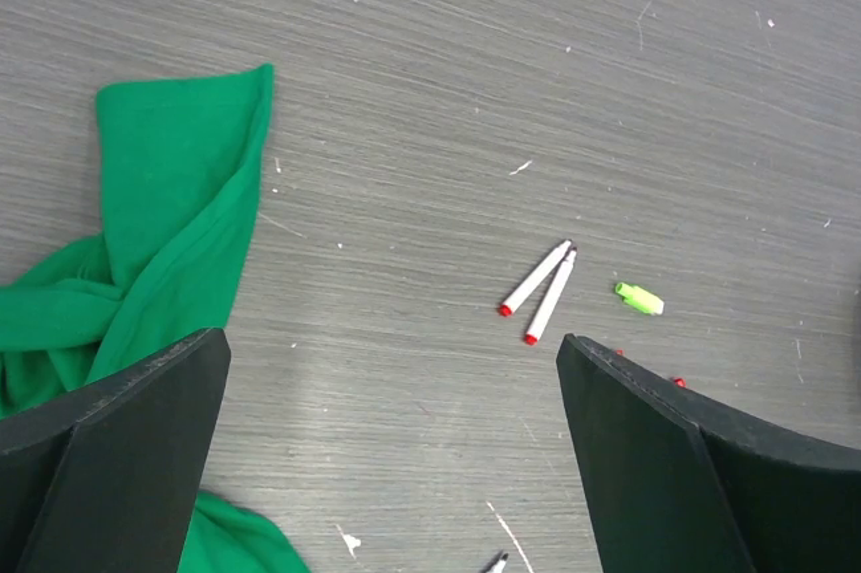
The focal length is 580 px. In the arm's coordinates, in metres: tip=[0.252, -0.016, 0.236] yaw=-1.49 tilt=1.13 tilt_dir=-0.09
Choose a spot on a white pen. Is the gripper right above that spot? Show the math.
White pen: pixel (522, 292)
Spot straight below the gripper: (272, 383)
Gap right in the image ≈ 0.174 m
Gap up in the image ≈ 0.068 m
Image right, in the arm's axes = (cos(yaw), sin(yaw)) = (cos(-1.49), sin(-1.49)) = (0.081, -0.997)
Image up, in the arm's axes = (-sin(yaw), cos(yaw)) = (0.997, 0.081)
Move = gap right · image right + gap up · image up = 0.174 · (0.081, -0.997) + 0.068 · (0.997, 0.081) = (0.082, -0.168) m
Target = tip + move = (0.252, -0.016) + (0.082, -0.168) = (0.334, -0.184) m
Length of the move = √(0.082² + (-0.168)²) = 0.187 m
Lined up (within 0.02 m)? 0.187 ≥ 0.02, so no
